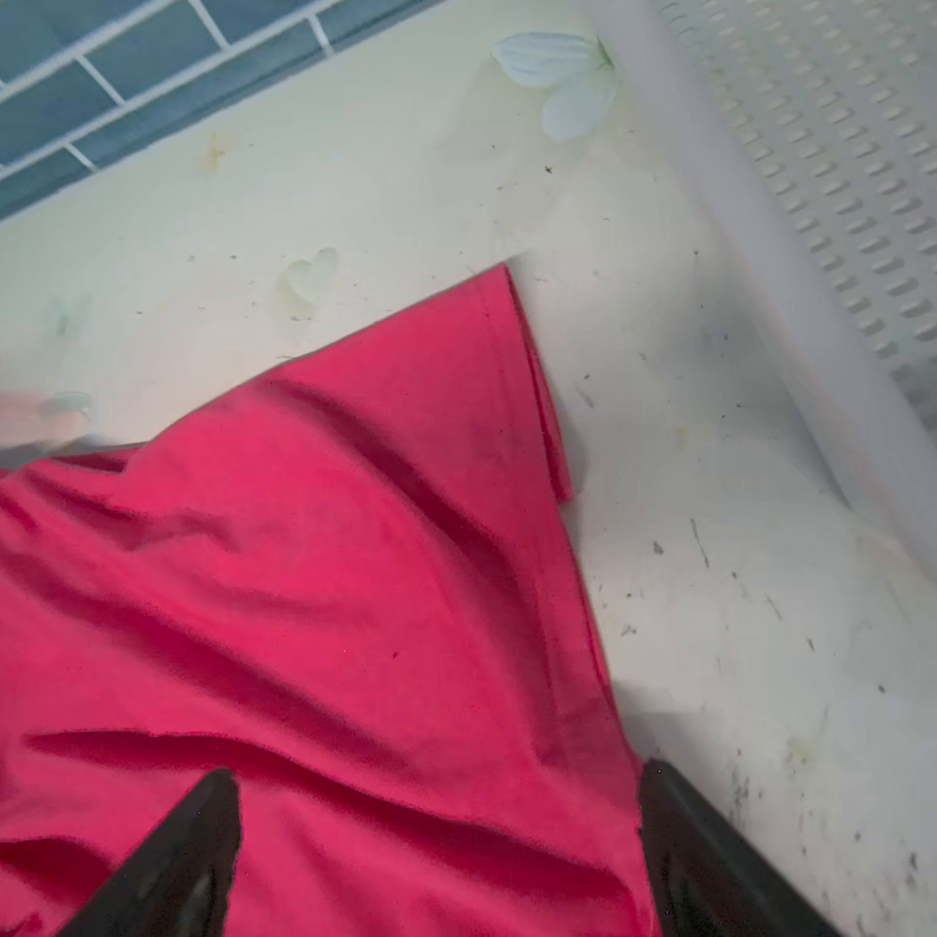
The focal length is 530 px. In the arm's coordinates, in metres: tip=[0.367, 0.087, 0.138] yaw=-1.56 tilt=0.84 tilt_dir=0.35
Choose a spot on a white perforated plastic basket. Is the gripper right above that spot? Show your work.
White perforated plastic basket: pixel (919, 151)
Where the gripper would land: (529, 725)
Offset right in the picture ≈ 0.166 m
Offset up in the picture ≈ 0.200 m
Picture right, in the arm's axes = (cos(yaw), sin(yaw)) = (cos(-1.56), sin(-1.56)) = (0.011, -1.000)
Picture up, in the arm's axes = (-sin(yaw), cos(yaw)) = (1.000, 0.011)
Move = offset right × picture right + offset up × picture up = 0.166 × (0.011, -1.000) + 0.200 × (1.000, 0.011) = (0.202, -0.164) m
Target = tip + move = (0.367, 0.087) + (0.202, -0.164) = (0.569, -0.077) m
Distance to move = √(0.202² + (-0.164)²) = 0.260 m
Lined up (within 0.02 m)? 0.260 ≥ 0.02, so no
